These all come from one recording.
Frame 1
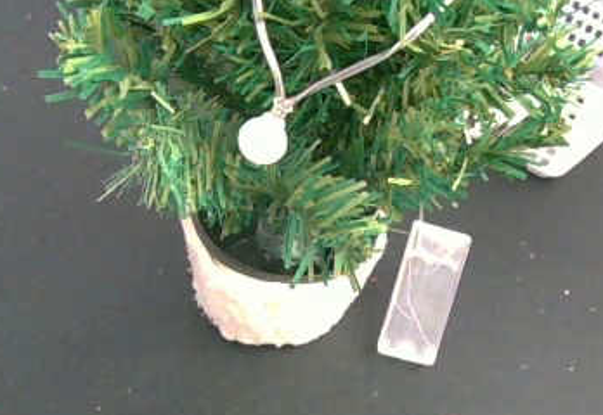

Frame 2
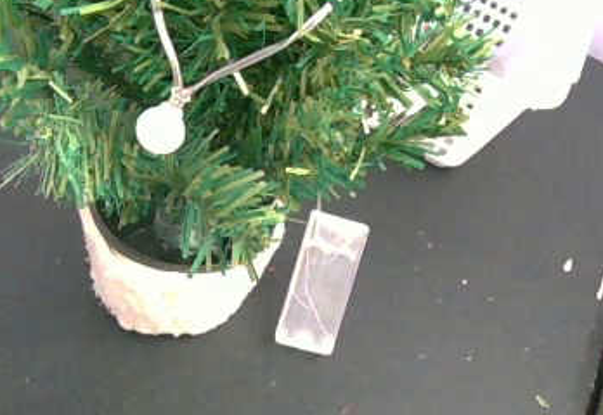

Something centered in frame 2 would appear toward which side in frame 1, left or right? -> Right
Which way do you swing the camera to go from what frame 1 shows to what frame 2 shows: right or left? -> Right
